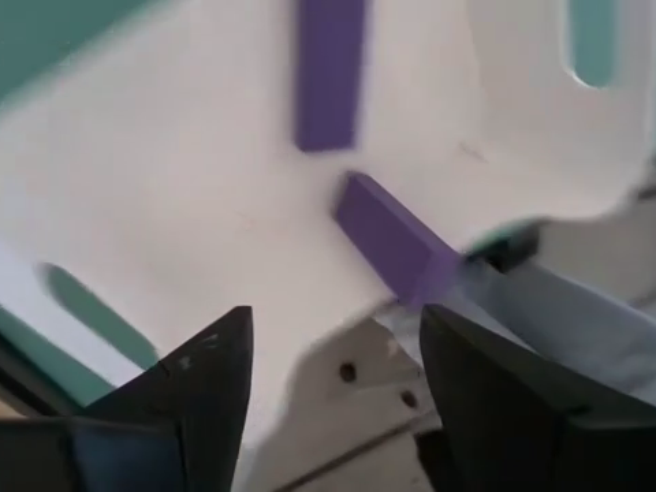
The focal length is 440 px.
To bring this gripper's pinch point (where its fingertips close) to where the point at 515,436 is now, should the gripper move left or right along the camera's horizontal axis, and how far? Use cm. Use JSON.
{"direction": "right", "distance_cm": 2.7}

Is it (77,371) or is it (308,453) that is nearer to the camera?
(77,371)

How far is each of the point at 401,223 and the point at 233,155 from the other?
8.3 cm

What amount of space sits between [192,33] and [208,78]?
18 millimetres

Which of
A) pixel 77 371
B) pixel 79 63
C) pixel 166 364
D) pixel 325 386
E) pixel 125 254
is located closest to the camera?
pixel 166 364

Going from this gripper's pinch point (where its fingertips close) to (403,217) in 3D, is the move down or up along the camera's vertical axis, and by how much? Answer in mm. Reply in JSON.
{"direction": "up", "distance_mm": 32}

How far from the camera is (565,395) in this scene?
0.210 ft

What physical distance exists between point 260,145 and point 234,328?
0.136m

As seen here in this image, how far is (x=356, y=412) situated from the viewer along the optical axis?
5.432 feet

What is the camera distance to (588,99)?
0.184m

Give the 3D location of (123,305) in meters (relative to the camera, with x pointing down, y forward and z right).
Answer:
(0.031, 0.218, -0.105)

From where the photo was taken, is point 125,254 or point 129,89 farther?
point 125,254

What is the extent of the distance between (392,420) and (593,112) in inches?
69.40

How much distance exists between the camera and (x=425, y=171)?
9.77 inches

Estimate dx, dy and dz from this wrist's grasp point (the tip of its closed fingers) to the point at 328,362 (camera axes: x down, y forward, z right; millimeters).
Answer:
(366, 1352, -2)

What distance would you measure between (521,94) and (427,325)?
0.161 m

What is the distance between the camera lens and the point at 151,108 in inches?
7.04

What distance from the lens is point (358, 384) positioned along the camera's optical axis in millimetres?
1578

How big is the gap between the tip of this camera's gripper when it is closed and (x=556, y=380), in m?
0.053

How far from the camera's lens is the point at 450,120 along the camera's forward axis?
238 mm

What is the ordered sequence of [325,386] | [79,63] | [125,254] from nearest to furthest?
[79,63]
[125,254]
[325,386]

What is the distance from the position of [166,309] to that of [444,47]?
0.626ft

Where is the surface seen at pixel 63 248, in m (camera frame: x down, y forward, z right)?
(0.001, 0.193, -0.121)

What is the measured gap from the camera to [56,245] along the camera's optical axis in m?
0.191

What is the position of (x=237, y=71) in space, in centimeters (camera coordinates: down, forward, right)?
(-7.4, 18.5, -3.9)

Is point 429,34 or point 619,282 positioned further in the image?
point 619,282

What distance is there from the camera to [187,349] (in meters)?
0.077
